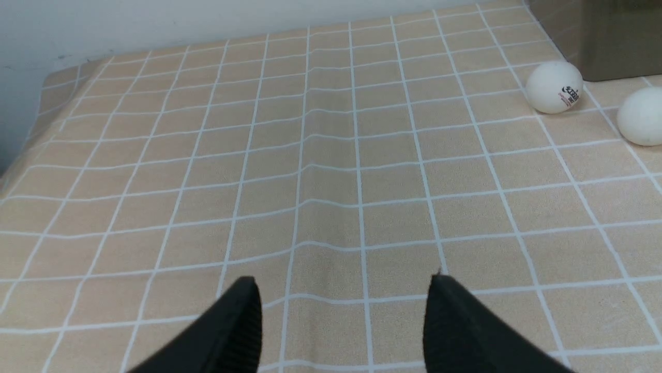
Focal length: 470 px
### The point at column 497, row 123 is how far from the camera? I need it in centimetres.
About 37.6 cm

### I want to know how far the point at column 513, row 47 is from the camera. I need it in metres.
About 0.455 m

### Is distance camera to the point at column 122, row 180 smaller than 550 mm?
Yes

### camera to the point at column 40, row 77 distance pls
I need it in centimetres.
About 61.0 cm

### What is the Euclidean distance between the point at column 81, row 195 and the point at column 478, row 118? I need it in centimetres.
About 33.0 cm

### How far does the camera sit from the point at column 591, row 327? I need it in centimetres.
About 24.5 cm

